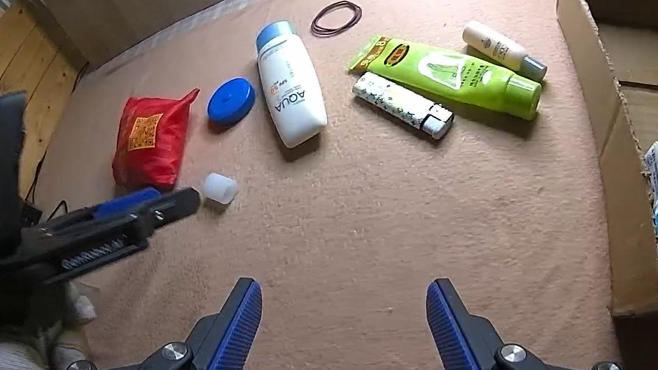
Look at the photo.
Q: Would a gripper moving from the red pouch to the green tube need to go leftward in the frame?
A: no
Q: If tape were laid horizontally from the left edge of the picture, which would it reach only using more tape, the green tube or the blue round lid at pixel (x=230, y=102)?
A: the green tube
